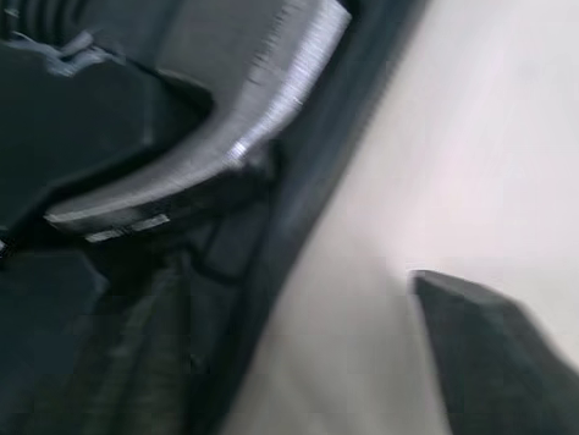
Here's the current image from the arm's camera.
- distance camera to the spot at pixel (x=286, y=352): 10 centimetres
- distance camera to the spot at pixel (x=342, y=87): 10 centimetres
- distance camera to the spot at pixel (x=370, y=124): 12 centimetres
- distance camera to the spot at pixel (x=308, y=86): 10 centimetres
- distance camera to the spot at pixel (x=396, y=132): 12 centimetres
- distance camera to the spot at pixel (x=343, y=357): 10 centimetres
